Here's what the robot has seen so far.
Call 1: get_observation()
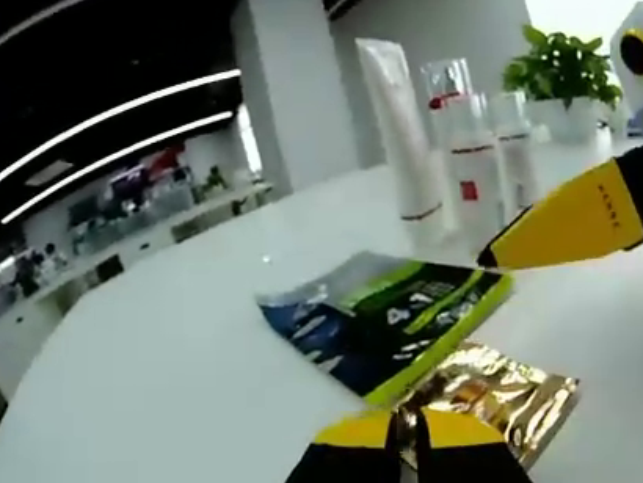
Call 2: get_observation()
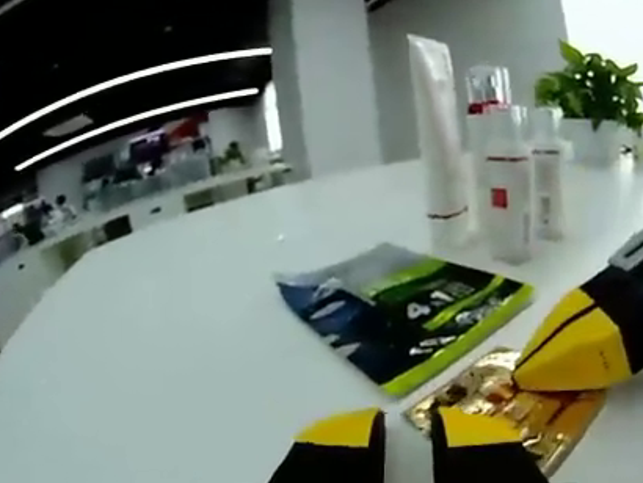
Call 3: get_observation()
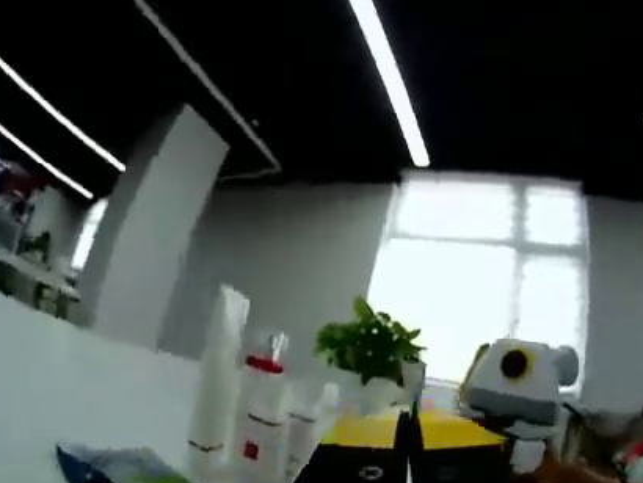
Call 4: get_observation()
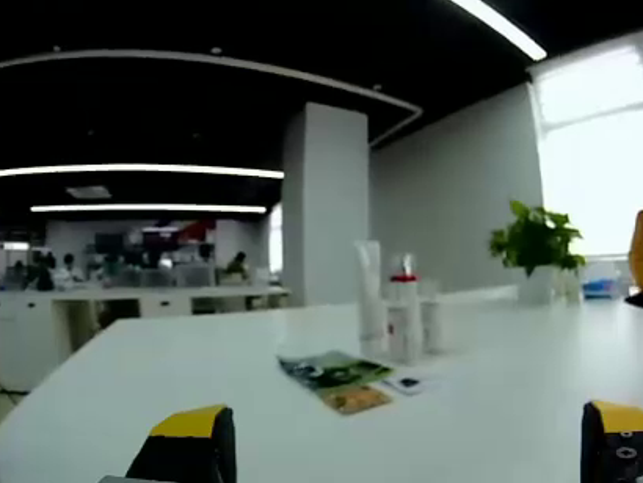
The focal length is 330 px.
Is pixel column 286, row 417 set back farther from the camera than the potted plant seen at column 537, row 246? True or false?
False
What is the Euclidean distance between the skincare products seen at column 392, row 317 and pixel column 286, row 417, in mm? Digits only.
235
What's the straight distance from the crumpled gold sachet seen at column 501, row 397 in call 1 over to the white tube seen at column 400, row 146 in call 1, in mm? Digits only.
202
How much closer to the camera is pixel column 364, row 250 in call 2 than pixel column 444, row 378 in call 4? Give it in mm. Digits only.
57
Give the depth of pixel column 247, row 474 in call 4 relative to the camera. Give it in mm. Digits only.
197
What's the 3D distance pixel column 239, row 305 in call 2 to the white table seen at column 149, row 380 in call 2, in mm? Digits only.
99
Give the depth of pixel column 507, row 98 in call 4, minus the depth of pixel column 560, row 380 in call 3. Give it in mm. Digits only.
2289
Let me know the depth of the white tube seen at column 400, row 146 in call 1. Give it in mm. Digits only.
252
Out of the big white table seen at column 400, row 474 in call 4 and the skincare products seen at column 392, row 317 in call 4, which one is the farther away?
skincare products
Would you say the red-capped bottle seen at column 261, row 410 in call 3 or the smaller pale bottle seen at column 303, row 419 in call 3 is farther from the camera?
smaller pale bottle
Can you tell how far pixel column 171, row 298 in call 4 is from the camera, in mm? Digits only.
2241
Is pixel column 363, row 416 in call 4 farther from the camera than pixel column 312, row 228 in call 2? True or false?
False
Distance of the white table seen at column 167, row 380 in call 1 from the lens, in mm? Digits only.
209
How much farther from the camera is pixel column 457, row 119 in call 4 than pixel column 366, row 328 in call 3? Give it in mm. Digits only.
1989
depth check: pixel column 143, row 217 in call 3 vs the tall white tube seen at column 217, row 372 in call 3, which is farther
pixel column 143, row 217 in call 3
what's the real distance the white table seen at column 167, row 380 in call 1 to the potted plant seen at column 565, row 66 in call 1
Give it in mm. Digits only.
1035
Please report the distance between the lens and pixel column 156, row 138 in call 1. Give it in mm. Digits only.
4477
